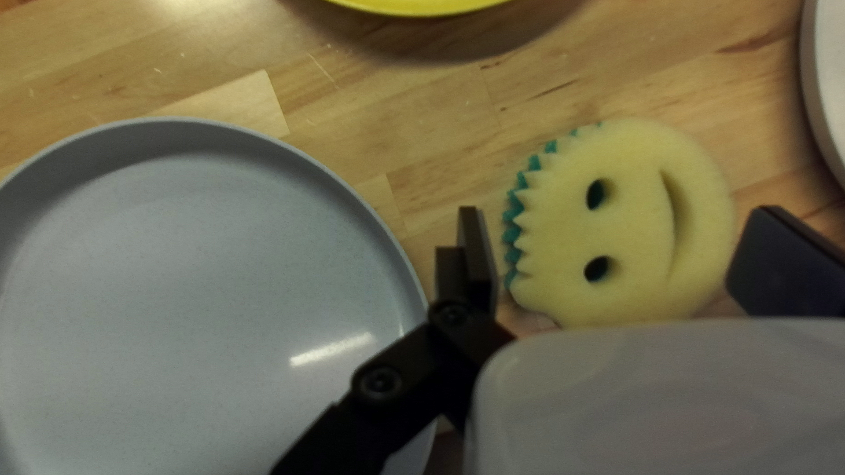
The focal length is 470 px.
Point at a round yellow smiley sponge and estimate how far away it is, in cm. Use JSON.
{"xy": [620, 235], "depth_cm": 20.6}
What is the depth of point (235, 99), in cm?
24.0
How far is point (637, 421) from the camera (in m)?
0.064
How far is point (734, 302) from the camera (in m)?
0.248
